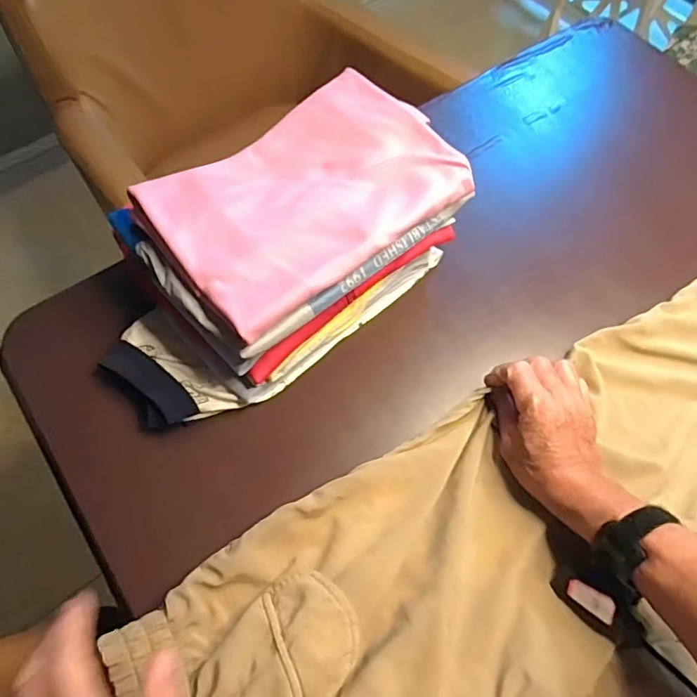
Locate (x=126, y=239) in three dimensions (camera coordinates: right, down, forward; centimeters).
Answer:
(-21.8, -10.7, 52.0)

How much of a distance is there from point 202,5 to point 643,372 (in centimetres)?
105.0

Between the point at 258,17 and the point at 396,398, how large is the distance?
964 mm

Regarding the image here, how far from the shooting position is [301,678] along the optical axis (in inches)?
15.14

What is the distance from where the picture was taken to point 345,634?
0.409m

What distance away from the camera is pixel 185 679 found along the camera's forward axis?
40.1 centimetres

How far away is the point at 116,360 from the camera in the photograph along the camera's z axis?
1.730 ft

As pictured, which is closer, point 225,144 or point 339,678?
point 339,678

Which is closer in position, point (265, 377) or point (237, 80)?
point (265, 377)

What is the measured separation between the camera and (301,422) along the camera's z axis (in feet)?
1.735

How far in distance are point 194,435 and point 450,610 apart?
277 mm

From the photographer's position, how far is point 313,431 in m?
0.526

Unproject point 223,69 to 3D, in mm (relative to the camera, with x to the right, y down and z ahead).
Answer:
(-265, -589, 1116)

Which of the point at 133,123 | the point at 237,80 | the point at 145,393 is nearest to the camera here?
the point at 145,393

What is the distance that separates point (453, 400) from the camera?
21.09 inches

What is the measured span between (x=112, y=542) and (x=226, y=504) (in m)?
0.102

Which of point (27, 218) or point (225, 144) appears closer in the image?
point (225, 144)

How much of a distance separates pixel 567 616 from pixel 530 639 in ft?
0.122

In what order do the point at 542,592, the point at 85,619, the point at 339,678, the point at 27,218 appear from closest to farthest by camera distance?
the point at 85,619 < the point at 339,678 < the point at 542,592 < the point at 27,218

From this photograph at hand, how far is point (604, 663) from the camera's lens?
1.357 feet

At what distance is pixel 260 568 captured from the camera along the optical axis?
0.447 m

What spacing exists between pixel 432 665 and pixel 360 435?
0.204m

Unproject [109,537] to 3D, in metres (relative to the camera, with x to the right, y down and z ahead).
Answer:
(-0.211, 0.167, 0.469)
